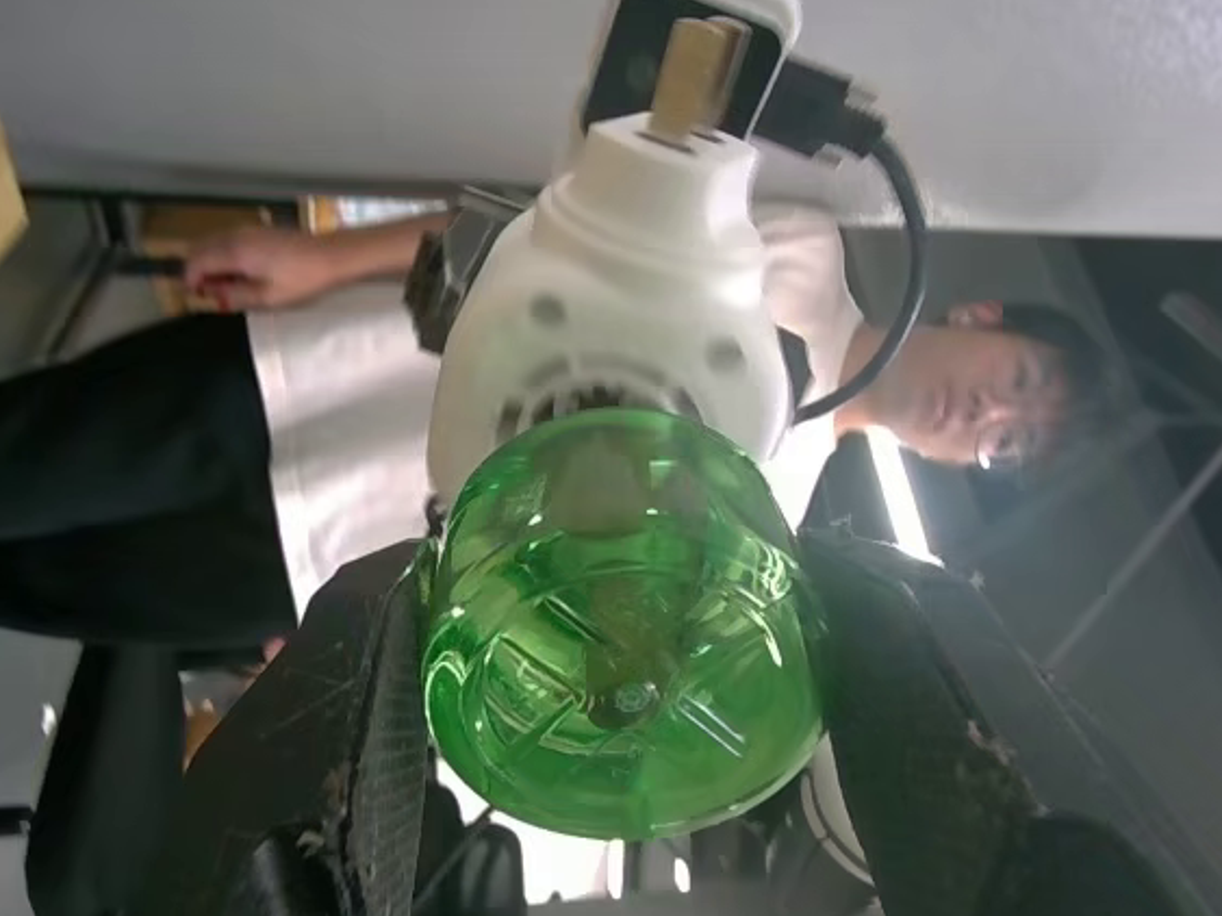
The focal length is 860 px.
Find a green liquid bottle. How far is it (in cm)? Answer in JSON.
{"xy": [617, 673], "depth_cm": 9.0}
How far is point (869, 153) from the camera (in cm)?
20.6
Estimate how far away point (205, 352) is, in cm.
87.1
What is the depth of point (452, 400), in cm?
13.3
